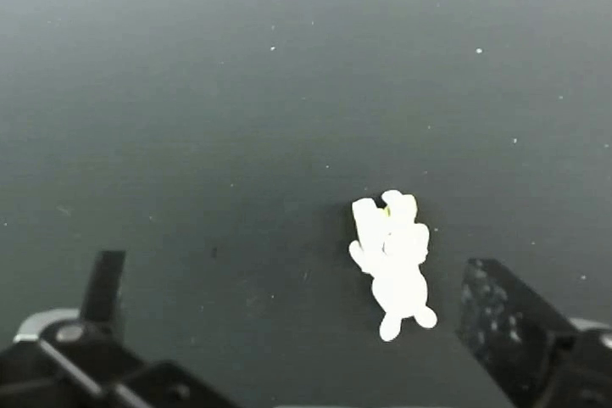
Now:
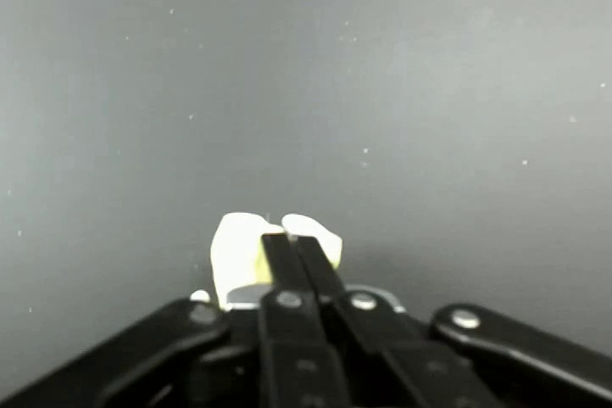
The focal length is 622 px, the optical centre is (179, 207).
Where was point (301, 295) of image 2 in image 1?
on the gripper
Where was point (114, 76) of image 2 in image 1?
out of view
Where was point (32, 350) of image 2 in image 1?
[311, 53]
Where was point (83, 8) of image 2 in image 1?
out of view
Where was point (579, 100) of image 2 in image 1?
out of view
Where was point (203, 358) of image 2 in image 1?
on the gripper
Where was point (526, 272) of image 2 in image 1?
out of view
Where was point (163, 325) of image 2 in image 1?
on the gripper
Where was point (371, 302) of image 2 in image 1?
on the gripper
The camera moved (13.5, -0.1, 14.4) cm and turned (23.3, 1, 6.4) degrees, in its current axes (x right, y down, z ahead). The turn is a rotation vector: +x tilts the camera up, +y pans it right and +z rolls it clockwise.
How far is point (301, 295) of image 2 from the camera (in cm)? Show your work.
In image 1: it moves with the camera, so can't triangulate
Estimated depth ≈ 13.0 cm
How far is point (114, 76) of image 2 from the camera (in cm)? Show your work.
In image 1: out of view, so can't triangulate
Estimated depth ≈ 25.8 cm
